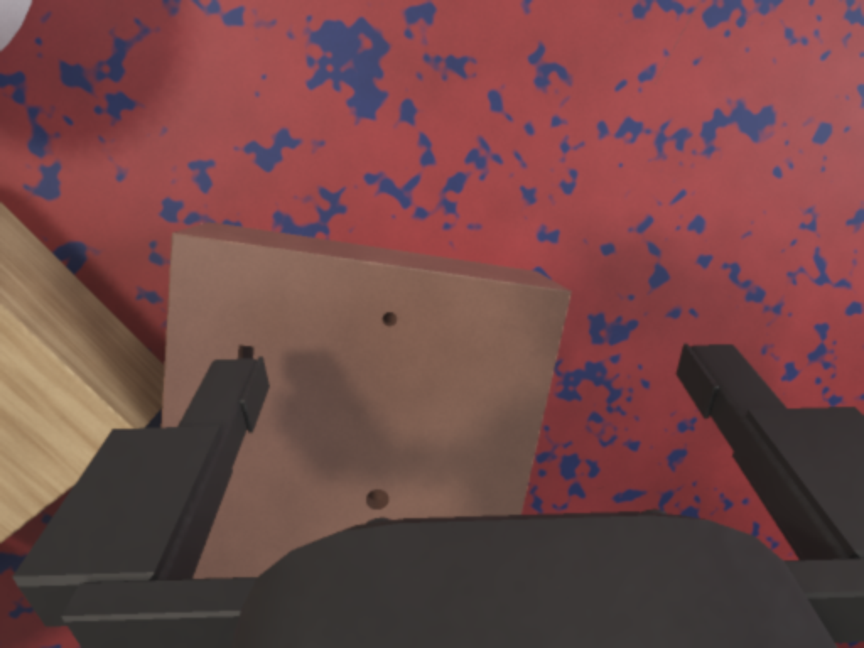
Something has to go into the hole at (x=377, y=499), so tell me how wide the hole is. 0.7 centimeters
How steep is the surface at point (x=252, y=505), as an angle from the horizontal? 0 degrees
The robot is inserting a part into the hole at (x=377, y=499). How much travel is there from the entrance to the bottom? 0.6 centimeters
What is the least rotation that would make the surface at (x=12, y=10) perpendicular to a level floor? 0 degrees
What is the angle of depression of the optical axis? 74 degrees
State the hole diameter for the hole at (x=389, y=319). 0.4 centimeters
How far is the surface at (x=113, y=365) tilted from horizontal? 90 degrees
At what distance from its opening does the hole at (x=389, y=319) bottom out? 0.5 centimeters
